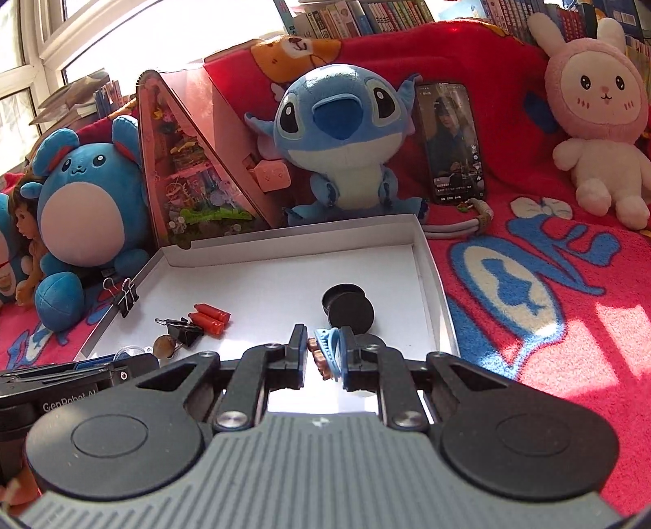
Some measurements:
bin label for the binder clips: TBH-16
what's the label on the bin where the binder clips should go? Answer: the binder clips go in the bin labeled TBH-16.
In this image, which is closer: the point at (330, 351) or the spot at pixel (386, 409)? Answer: spot at pixel (386, 409)
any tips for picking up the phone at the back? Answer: grip it gently by its side edges
What's the depth to the spot at pixel (232, 311)? Give it in centimetres. Number only. Answer: 26.6
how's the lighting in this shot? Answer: it's bright daylight, with the window blown out to white and sunny patches on the blanket.
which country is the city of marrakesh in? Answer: morocco
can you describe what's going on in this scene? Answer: a gripper is reaching toward a shallow white tray holding a few small items, including black binder clips and some small red pieces. around it on a red patterned blanket are several plush toys, a clear-fronted case full of colorful bits and a phone propped upright. there are rows of books and a bright window behind.
